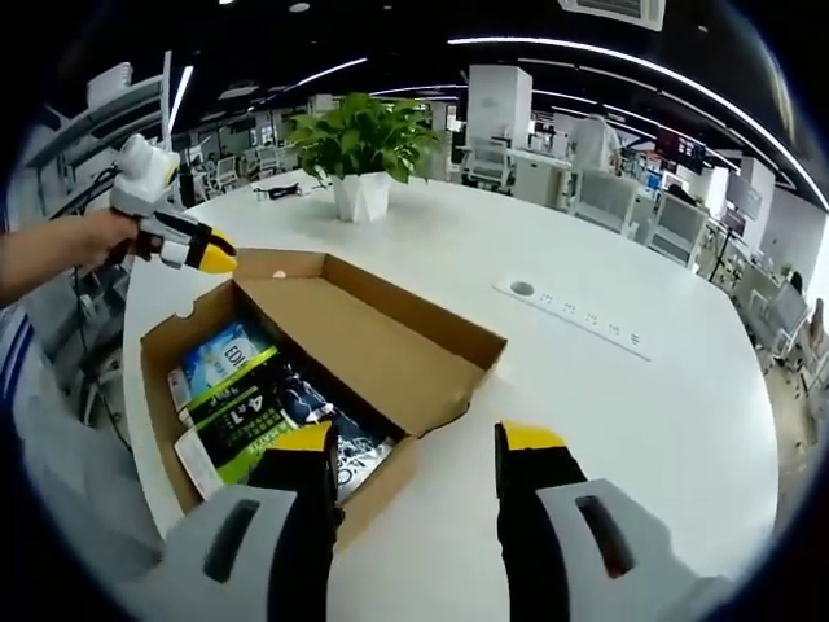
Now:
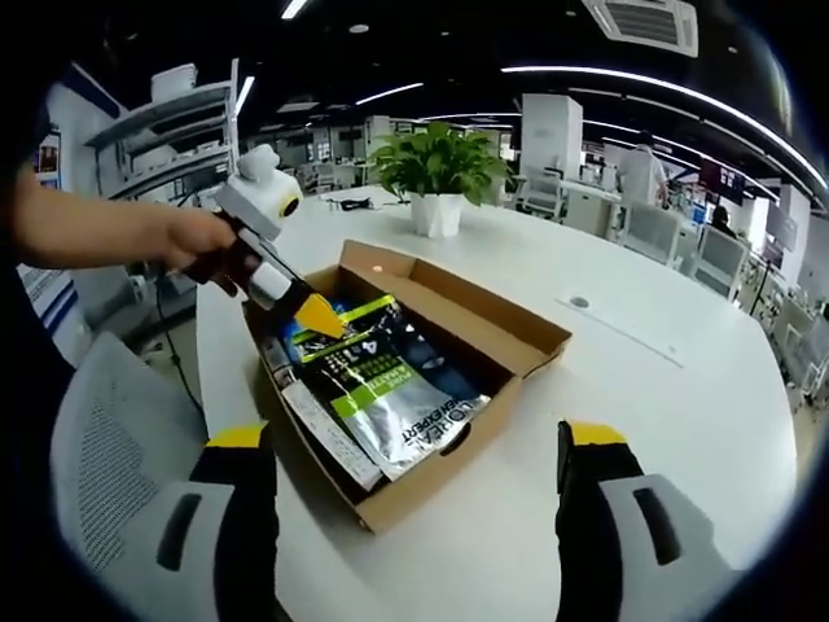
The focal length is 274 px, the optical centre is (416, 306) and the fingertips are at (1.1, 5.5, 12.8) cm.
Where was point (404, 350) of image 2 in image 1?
[288, 403]
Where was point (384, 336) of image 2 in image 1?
[269, 388]
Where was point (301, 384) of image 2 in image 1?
[193, 433]
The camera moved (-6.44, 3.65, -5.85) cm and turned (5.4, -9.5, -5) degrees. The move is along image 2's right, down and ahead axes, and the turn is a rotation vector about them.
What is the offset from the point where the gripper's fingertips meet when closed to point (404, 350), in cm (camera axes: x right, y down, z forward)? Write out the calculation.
Same point in image 1: (288, 403)
Lens distortion: too large to triangulate
Depth ≈ 25.2 cm
Right of the camera = (x − centre x) × depth / focal length = (404 − 416) × 25.2 / 274 = -1.1 cm
Down from the camera = (y − centre y) × depth / focal length = (350 − 306) × 25.2 / 274 = 4.0 cm
Offset = (right, down, depth) − fingertips = (-1.1, 4.0, 25.2) − (1.1, 5.5, 12.8) = (-2.2, -1.5, 12.4) cm
Between the fingers? no
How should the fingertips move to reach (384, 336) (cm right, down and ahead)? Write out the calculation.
Same point in image 1: (269, 388)
Lens distortion: too large to triangulate
Depth ≈ 25.8 cm
Right of the camera = (x − centre x) × depth / focal length = (384 − 416) × 25.8 / 274 = -3.0 cm
Down from the camera = (y − centre y) × depth / focal length = (336 − 306) × 25.8 / 274 = 2.8 cm
Offset = (right, down, depth) − fingertips = (-3.0, 2.8, 25.8) − (1.1, 5.5, 12.8) = (-4.1, -2.7, 13.0) cm
Between the fingers? no
